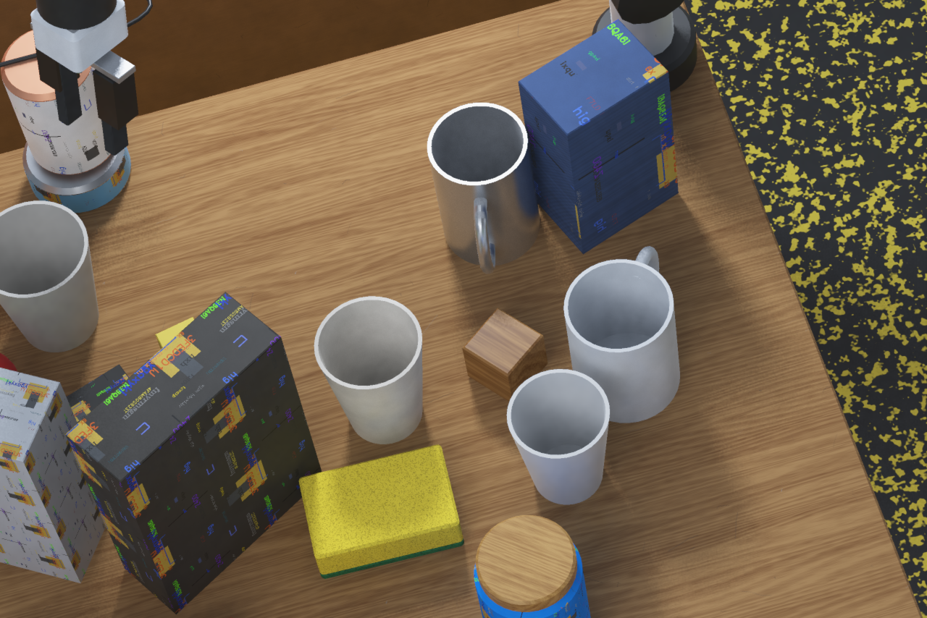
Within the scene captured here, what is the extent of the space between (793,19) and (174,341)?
1.456 m

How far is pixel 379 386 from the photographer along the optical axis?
7.309 feet

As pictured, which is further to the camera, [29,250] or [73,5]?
[29,250]

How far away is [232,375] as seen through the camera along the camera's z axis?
6.966ft

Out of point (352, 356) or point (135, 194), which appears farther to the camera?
point (135, 194)

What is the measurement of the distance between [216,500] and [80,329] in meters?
0.248

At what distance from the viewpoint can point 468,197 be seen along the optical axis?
2.318 m

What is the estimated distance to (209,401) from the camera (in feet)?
6.938

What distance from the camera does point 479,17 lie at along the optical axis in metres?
2.932

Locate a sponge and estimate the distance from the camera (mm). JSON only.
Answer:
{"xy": [381, 511], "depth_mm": 2250}

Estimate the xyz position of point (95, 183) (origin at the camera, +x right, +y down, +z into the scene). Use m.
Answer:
(-0.299, -0.102, 2.443)

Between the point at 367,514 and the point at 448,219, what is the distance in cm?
26.0

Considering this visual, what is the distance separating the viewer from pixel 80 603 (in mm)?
2276

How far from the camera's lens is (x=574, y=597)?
2.104m

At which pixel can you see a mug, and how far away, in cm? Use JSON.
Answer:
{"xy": [621, 321], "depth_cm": 233.3}

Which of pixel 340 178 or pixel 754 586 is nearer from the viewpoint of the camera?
pixel 754 586

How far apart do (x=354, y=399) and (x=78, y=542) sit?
23.5 centimetres

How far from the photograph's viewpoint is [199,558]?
2.238 metres

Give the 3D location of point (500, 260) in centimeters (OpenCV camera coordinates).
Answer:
(2.9, -3.8, 239.3)
